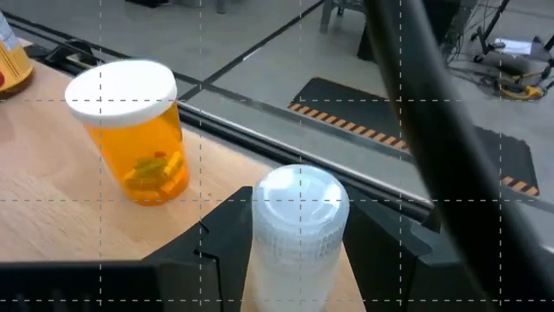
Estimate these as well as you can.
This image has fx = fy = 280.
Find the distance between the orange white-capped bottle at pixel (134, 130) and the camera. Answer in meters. 0.12 meters from the camera.
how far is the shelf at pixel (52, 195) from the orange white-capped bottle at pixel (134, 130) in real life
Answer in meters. ~0.09 meters
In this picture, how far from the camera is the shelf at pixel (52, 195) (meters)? 0.16 meters, roughly.
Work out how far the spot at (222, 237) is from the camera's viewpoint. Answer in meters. It's 0.07 meters away.
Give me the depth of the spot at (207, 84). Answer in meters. It's roughly 2.34 meters from the lens.
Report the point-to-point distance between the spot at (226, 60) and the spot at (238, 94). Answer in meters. About 0.59 meters apart.
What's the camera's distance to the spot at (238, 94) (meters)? Somewhere near 2.27 meters.
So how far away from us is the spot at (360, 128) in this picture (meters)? 2.04 meters from the camera.
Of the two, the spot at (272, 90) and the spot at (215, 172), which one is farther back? the spot at (272, 90)
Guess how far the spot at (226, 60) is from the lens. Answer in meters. Close to 2.66 meters.
